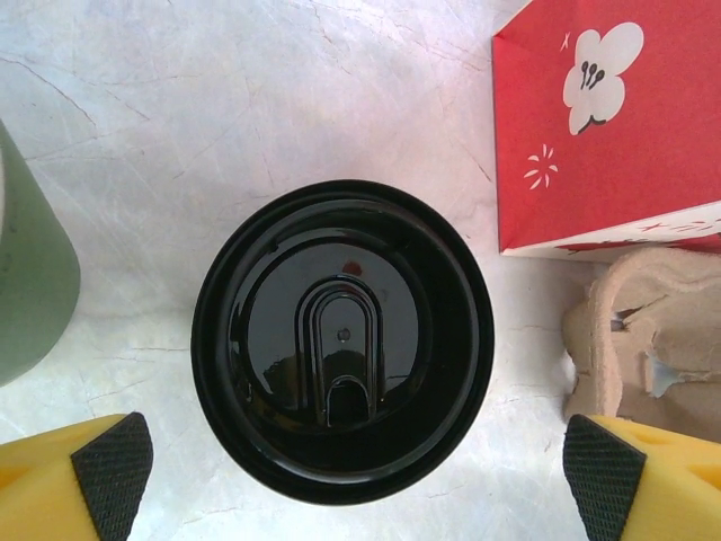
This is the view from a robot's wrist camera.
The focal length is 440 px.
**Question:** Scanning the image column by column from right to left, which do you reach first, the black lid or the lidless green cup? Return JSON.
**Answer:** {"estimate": "the black lid"}

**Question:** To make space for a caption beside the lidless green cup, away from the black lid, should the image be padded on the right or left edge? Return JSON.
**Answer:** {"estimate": "left"}

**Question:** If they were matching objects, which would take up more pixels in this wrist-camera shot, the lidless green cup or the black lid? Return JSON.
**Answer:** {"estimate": "the lidless green cup"}

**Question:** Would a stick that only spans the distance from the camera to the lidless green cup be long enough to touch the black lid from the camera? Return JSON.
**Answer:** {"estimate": "no"}

